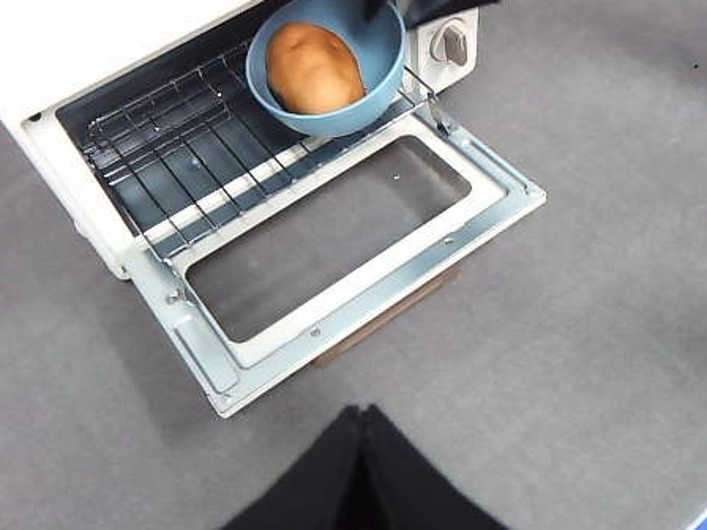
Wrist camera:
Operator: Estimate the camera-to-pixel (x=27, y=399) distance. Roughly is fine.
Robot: 54 centimetres.
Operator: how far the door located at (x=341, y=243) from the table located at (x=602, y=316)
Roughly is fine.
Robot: 21 centimetres.
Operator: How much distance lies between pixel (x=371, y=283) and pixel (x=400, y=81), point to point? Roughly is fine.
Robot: 16 centimetres.
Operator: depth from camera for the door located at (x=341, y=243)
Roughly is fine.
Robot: 59 centimetres.
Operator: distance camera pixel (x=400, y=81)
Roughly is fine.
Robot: 56 centimetres.
